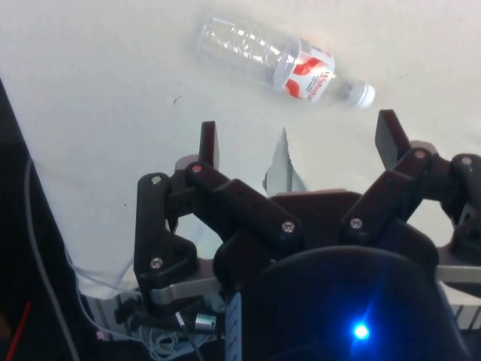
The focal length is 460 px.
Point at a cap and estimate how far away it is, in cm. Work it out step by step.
Location: (363, 93)
Edge pixels: (357, 107), (366, 83)
Size in the image = √((366 - 357)² + (107 - 83)²) = 26 px
Actual size ≈ 3.1 cm
Distance from the camera = focal length · actual size / size in the image = 460 · 3.1 / 26 = 54.8 cm
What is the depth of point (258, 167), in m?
0.69
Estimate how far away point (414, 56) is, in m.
0.58
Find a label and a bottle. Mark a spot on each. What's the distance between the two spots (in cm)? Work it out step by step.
Label: pixel (310, 78), depth ≈ 53.3 cm
Bottle: pixel (276, 59), depth ≈ 54.1 cm
Offset in the image plane ≈ 4.6 cm
Depth offset = 54.1 - 53.3 = 0.8 cm
Straight-line distance = √(offset in the image plane² + depth offset²) = √(4.6² + 0.8²) = 4.7 cm
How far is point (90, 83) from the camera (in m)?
0.60
